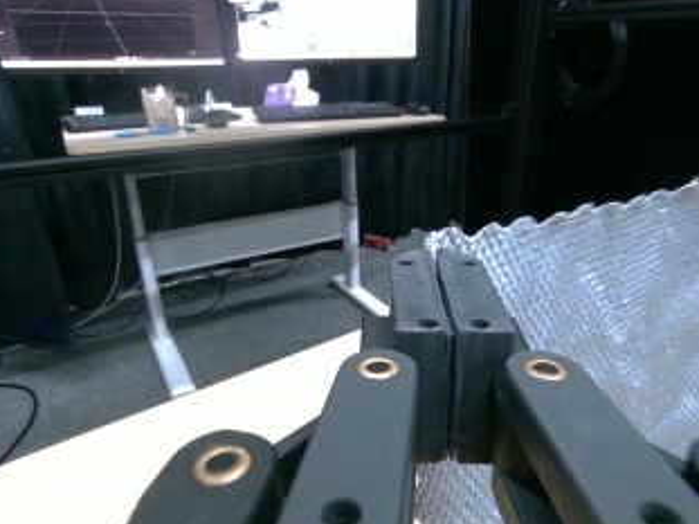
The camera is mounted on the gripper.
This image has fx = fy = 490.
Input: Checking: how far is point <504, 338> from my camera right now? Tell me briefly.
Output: Point <504, 338> is at a depth of 8 cm.
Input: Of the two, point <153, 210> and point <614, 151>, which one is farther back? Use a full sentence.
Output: Of point <153, 210> and point <614, 151>, the more distant from the viewpoint is point <153, 210>.
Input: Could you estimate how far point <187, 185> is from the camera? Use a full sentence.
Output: As far as I can tell, point <187, 185> is 193 cm from the camera.
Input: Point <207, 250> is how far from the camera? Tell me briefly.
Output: The camera sees point <207, 250> at a depth of 168 cm.
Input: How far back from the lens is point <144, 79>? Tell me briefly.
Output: Point <144, 79> appears at a camera distance of 173 cm.
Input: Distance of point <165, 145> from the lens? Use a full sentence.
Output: From the viewpoint of this photo, point <165, 145> is 109 cm away.
